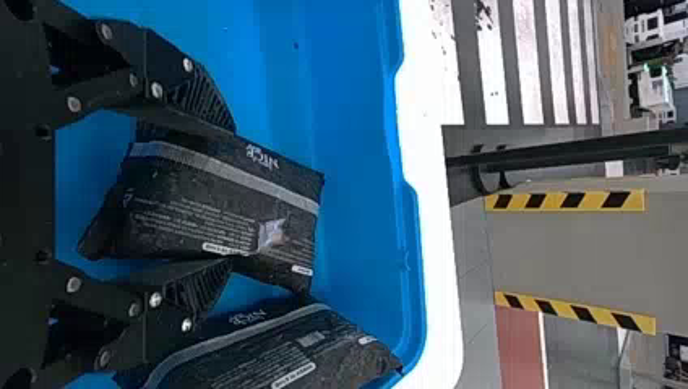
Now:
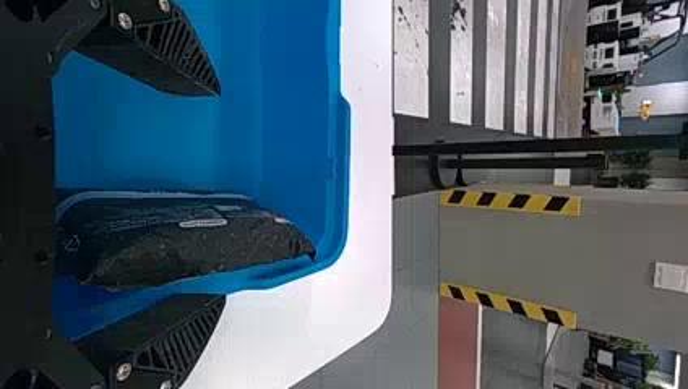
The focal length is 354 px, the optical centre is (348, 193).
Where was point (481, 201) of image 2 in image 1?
[530, 204]
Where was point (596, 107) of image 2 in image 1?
[644, 83]
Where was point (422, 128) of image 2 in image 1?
[458, 135]
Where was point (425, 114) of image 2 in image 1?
[461, 120]
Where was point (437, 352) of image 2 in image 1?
[499, 365]
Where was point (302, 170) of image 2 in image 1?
[372, 264]
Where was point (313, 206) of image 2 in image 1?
[388, 301]
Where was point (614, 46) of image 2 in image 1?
[657, 15]
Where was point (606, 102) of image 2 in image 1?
[655, 77]
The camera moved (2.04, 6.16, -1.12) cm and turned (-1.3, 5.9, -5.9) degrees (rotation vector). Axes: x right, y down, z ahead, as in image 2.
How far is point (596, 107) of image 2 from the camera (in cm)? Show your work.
In image 1: (644, 83)
Lens distortion: small
With the camera's turn undone = (644, 83) rotated by (1.3, -5.9, 5.9) degrees = (597, 110)
Disparity in y = 110 - 107 = 3 px, too small to triangulate
Estimated depth: about 620.4 cm
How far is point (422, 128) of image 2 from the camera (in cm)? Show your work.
In image 1: (458, 135)
Lens distortion: small
With the camera's turn undone = (458, 135) rotated by (1.3, -5.9, 5.9) degrees = (425, 138)
Disparity in y = 138 - 128 = 10 px
Pixels from centre = 138 - 193 = -55 px
Depth = (focal length * move down - pixels from centre * move ahead) / disparity = (354 * 6.16 - (-55) * (-1.12)) / 10 = (2180.64 - 61.6) / 10 = 2119.04 / 10 = 211.9 cm
